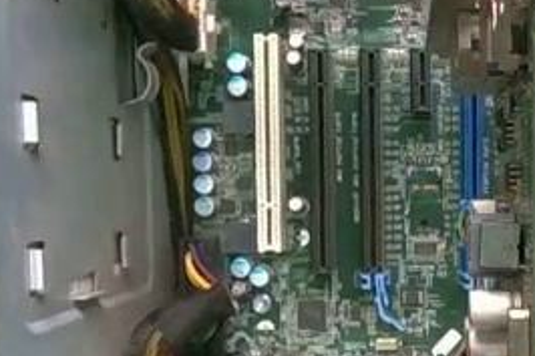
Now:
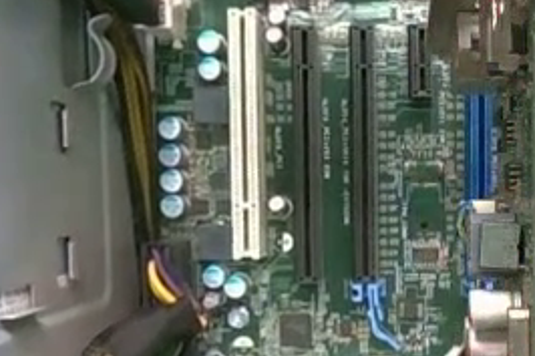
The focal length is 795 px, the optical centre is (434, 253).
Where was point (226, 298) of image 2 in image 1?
[251, 286]
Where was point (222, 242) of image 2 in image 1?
[247, 237]
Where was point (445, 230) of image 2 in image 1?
[443, 227]
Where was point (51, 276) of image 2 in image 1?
[109, 265]
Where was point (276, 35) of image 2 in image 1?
[295, 57]
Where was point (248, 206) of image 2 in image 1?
[271, 205]
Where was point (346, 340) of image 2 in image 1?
[356, 324]
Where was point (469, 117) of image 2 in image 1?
[463, 128]
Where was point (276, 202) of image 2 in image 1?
[295, 202]
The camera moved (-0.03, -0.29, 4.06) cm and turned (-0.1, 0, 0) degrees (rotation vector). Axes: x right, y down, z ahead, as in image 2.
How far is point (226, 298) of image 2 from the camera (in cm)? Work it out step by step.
In image 1: (251, 286)
Lens distortion: small
Corrected for the turn = (251, 286) rotated by (0.1, 0, 0) degrees = (251, 285)
Shift in x = 251 - 226 = 25 px
Pixels from centre = 251 - 434 = -183 px
Depth = (focal length × move right - pixels from centre × move ahead) / shift = (795 × (-0.03) - (-183) × 4.06) / 25 = (-23.85 - (-742.98)) / 25 = 719.13 / 25 = 28.8 cm
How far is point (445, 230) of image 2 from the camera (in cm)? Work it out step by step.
In image 1: (443, 227)
Lens distortion: small
Corrected for the turn = (443, 227) rotated by (0.1, 0, 0) degrees = (443, 226)
Shift in y = 226 - 230 = -4 px, too small to triangulate
Depth by eye ≈ 28.7 cm
